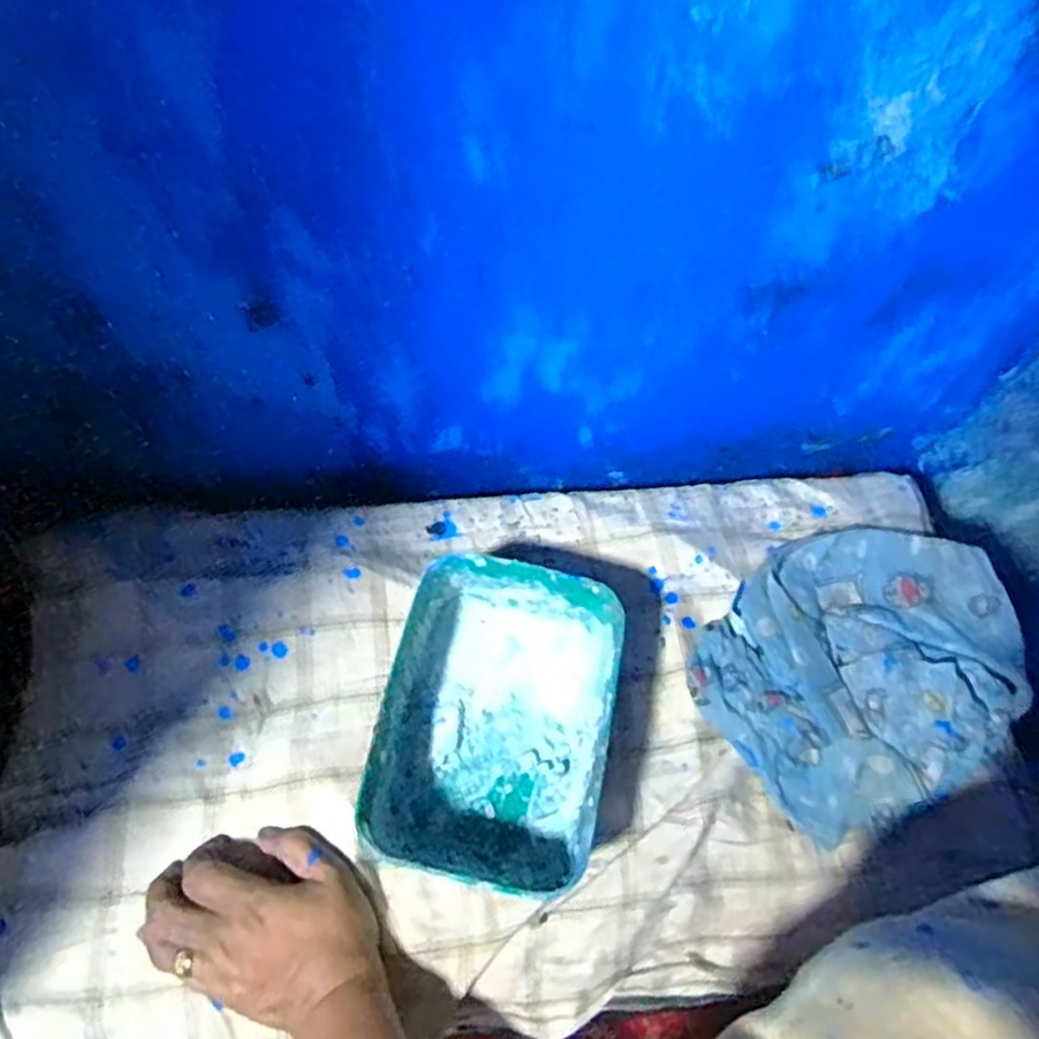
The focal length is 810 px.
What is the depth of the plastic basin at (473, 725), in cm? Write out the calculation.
Opposite edges: (539, 565), (460, 879)
Actual span ≈ 21.3 cm
Apparent span = √((539 - 460)² + (879 - 565)²) = 324 px
Depth = focal length · actual span / apparent span = 810 · 21.3 / 324 = 53.2 cm
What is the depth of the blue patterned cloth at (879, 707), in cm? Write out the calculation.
Opposite edges: (704, 718), (997, 573)
Actual span ≈ 23.6 cm
Apparent span = √((997 - 704)² + (718 - 573)²) = 327 px
Depth = focal length · actual span / apparent span = 810 · 23.6 / 327 = 58.5 cm
